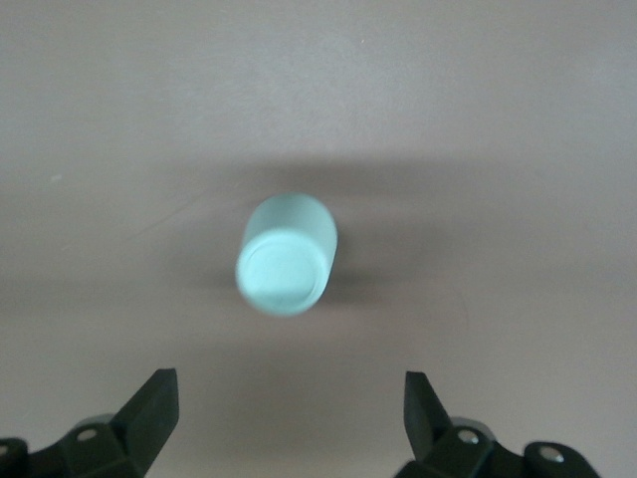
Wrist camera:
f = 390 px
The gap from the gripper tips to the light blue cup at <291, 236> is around 9.0 cm.
